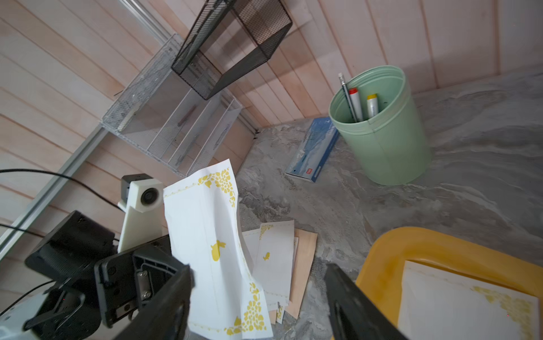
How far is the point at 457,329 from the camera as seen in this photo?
20.4cm

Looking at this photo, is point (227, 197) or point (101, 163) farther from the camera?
point (101, 163)

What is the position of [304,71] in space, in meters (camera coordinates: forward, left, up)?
(0.525, -0.123, 0.248)

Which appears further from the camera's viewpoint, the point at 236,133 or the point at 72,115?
the point at 236,133

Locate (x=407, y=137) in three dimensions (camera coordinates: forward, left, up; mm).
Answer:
(269, -210, 40)

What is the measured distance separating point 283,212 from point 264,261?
121mm

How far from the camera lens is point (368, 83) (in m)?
0.312

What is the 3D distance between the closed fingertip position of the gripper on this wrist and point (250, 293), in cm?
9.4

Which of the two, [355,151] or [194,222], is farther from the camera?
[355,151]

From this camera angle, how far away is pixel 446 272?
230 millimetres

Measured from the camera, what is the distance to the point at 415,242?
9.36 inches

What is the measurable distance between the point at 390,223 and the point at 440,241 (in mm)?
97

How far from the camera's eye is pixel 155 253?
0.210 m

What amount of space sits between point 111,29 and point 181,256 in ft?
2.402

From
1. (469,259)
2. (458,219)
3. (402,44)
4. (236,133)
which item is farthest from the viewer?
(236,133)

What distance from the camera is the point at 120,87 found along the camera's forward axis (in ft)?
1.983

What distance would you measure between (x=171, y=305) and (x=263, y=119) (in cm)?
76.6

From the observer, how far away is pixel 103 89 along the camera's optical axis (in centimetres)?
58.1

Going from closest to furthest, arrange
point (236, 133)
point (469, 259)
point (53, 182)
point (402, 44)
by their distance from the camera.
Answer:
point (469, 259) → point (402, 44) → point (53, 182) → point (236, 133)

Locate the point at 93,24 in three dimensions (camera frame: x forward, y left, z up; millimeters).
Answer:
(567, 501, 401)

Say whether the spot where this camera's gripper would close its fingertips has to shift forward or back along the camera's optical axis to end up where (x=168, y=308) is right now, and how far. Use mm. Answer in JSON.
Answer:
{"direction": "back", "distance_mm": 25}

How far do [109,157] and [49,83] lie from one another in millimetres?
227

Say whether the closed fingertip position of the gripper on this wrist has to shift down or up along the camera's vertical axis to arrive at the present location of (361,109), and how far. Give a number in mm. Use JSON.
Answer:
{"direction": "up", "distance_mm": 144}

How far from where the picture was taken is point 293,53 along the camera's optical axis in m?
0.501

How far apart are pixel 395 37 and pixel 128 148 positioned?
752 millimetres

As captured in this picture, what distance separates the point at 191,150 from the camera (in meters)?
0.684

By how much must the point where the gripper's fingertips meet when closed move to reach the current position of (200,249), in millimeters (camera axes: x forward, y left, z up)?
(94, 60, -25)
